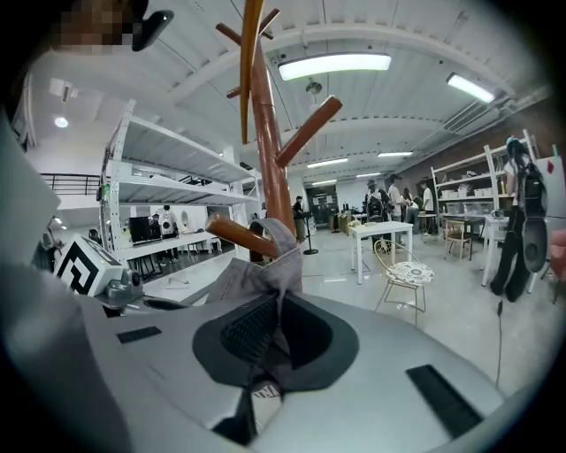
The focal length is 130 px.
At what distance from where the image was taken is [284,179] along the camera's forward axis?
0.522 ft

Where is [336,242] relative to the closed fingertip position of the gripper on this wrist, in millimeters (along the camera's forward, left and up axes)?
(3992, -1728, -528)

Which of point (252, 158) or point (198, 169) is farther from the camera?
point (252, 158)

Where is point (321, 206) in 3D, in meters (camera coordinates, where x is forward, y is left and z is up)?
(5.471, -1.624, 0.766)

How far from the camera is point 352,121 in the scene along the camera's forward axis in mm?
2277

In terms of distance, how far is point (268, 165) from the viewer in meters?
0.154

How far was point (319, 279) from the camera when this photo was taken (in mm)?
2089

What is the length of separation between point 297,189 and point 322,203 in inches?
49.06

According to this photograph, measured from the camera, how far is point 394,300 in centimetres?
111.7

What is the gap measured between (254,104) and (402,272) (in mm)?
1420

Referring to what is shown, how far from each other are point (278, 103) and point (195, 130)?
147.7 centimetres

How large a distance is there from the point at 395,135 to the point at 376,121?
45.70 inches

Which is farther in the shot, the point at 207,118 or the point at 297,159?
the point at 297,159

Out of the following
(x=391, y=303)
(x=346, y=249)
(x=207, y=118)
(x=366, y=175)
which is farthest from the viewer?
(x=366, y=175)

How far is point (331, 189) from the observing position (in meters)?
5.255

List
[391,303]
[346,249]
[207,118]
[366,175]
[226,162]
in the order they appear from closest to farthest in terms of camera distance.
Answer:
[391,303] → [226,162] → [207,118] → [346,249] → [366,175]

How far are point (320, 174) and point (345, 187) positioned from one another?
3.739 ft

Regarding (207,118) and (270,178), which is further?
(207,118)

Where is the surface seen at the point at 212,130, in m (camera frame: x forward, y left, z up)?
(2.016, 1.303, 1.754)

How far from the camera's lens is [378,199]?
7.895ft

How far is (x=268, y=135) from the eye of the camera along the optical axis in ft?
0.496

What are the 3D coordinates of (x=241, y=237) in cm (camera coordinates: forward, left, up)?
(12.0, 3.8, -1.2)

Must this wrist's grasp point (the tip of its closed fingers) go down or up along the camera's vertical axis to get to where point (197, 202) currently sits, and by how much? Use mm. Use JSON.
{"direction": "up", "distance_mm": 364}

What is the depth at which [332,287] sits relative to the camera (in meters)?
1.755

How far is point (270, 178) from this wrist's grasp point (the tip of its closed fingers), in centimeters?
12.0

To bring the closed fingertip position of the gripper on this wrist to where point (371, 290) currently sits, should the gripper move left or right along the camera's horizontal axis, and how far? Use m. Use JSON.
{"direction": "right", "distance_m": 1.169}

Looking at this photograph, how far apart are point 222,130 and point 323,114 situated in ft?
10.016
